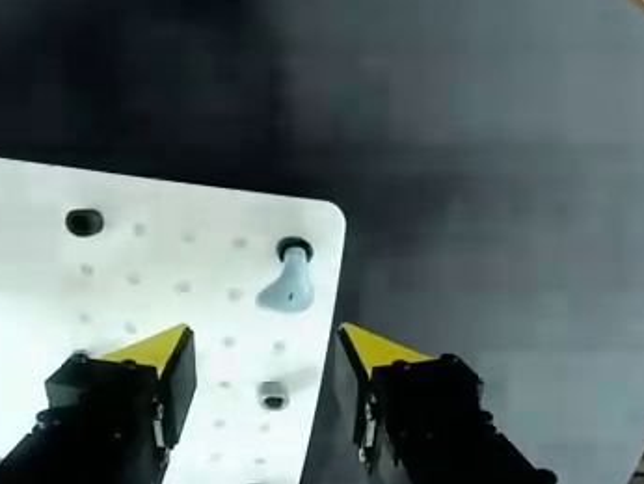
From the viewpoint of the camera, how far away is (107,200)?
0.134m

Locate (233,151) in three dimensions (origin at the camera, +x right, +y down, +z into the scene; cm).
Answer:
(-3.5, -3.5, 15.0)

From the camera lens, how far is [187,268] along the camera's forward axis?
144 mm

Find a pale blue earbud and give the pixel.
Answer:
[291, 280]

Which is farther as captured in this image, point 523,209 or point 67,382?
point 523,209

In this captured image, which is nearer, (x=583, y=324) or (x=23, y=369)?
(x=23, y=369)

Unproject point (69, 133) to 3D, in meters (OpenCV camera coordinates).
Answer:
(-0.104, -0.043, 0.134)

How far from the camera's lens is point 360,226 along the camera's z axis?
0.163 meters

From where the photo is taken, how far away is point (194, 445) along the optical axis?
0.498ft

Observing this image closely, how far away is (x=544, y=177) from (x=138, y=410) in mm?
203

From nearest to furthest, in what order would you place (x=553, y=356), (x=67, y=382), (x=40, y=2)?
(x=67, y=382) < (x=40, y=2) < (x=553, y=356)

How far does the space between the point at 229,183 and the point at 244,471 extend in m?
0.131

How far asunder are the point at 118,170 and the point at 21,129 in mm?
53

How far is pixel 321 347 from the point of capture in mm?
158

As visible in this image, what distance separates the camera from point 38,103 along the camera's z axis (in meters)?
0.129

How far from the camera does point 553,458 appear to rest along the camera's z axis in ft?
0.703

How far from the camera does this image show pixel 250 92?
14.8 centimetres

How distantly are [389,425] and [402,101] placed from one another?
13.3 cm
